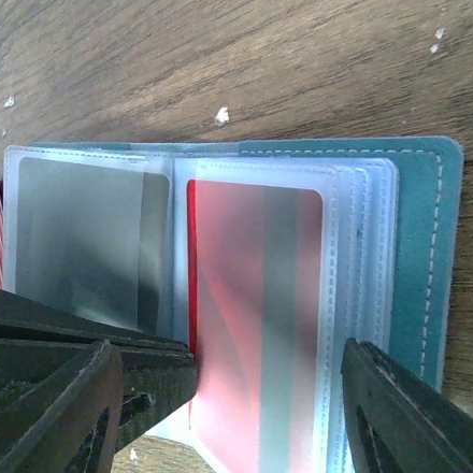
What's the remaining forward stroke to the card holder at (419, 259)? Use mm. No need to be exact. Answer in a sentence. -> The card holder at (419, 259) is 10 mm ahead.
Please tell me how far I should go up or down in the gripper's frame to center on the card holder at (419, 259). Use mm. No need to be exact. Answer in a sentence. -> Offset is 22 mm up.
The card holder at (419, 259) sits on which side of the fingers, left or right? Answer in a sentence. -> It's right for the card holder at (419, 259).
